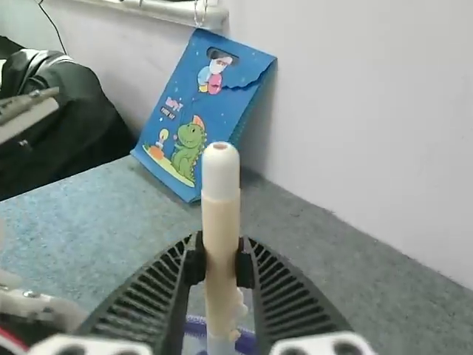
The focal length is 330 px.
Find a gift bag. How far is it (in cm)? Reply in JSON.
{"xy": [211, 103], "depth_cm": 55.5}
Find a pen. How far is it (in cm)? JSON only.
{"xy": [220, 200], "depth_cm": 11.2}
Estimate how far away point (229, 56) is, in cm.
54.8
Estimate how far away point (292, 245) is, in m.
0.471
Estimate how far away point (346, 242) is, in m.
0.478
